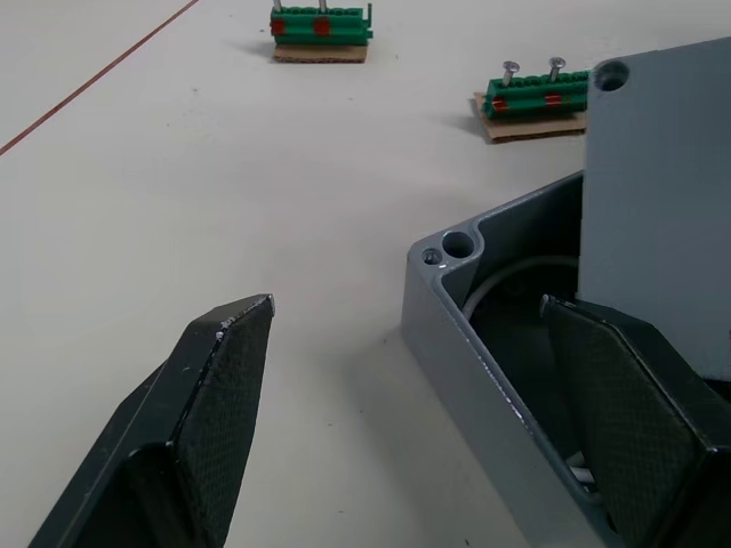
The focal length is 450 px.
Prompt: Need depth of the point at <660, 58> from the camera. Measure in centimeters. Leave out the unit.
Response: 9.5

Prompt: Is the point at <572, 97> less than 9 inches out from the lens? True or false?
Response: true

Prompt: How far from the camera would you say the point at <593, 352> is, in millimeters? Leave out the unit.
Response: 80

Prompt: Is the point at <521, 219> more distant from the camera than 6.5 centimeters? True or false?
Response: true

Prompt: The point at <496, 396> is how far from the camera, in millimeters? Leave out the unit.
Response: 90

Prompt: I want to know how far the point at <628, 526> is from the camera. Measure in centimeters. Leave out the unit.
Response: 6.7

